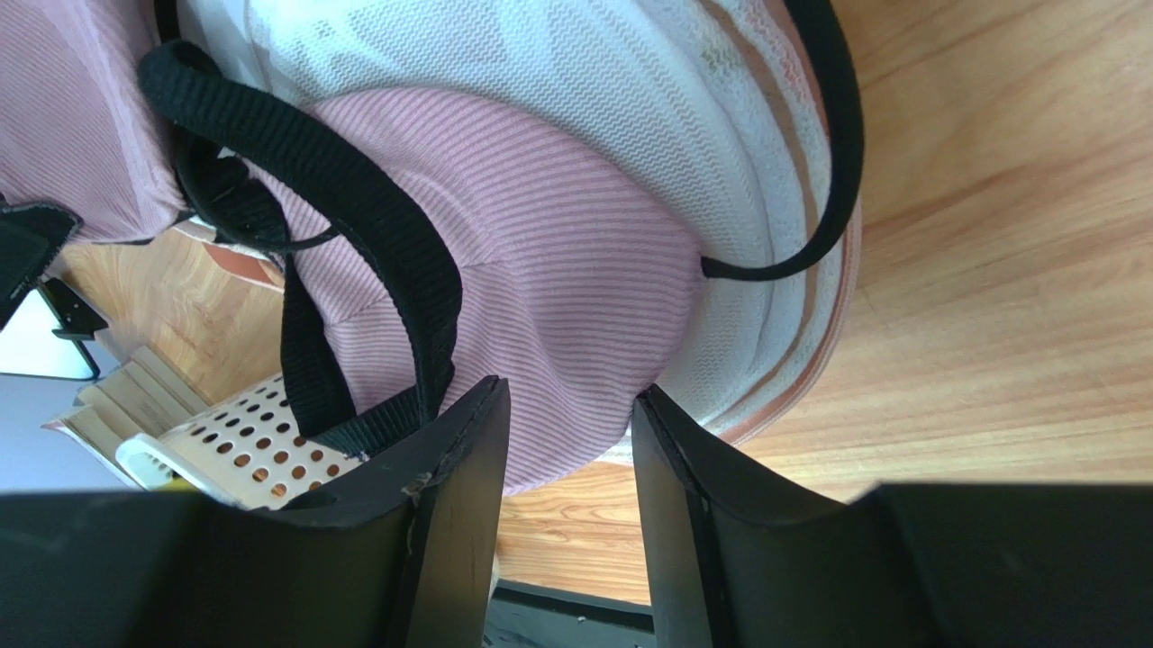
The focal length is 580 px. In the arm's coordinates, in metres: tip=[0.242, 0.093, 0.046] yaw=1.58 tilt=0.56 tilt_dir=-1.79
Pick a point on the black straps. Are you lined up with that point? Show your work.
Black straps: pixel (358, 243)
Going straight down, the gripper lands at: (566, 388)
Gap right in the image ≈ -0.045 m
Gap up in the image ≈ 0.039 m
Image right, in the arm's axes = (cos(yaw), sin(yaw)) = (cos(1.58), sin(1.58)) = (-0.009, 1.000)
Image up, in the arm's axes = (-sin(yaw), cos(yaw)) = (-1.000, -0.009)
Move = gap right × image right + gap up × image up = -0.045 × (-0.009, 1.000) + 0.039 × (-1.000, -0.009) = (-0.039, -0.045) m
Target = tip + move = (0.242, 0.093) + (-0.039, -0.045) = (0.203, 0.048) m
Length of the move = √((-0.039)² + (-0.045)²) = 0.060 m
Lined up (within 0.02 m)? 0.060 ≥ 0.02, so no
